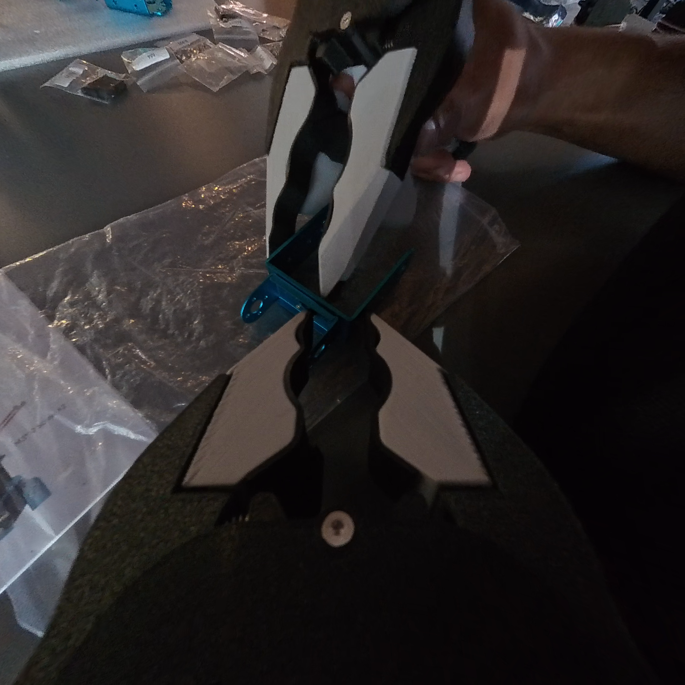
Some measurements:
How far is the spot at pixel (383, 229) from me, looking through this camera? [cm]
19.7 centimeters
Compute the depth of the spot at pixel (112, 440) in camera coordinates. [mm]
132 millimeters
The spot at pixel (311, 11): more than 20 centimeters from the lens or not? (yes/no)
no
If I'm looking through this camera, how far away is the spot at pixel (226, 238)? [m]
0.184 meters
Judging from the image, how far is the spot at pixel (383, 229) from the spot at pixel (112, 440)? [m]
0.192 meters
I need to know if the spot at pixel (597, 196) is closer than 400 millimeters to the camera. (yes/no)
yes
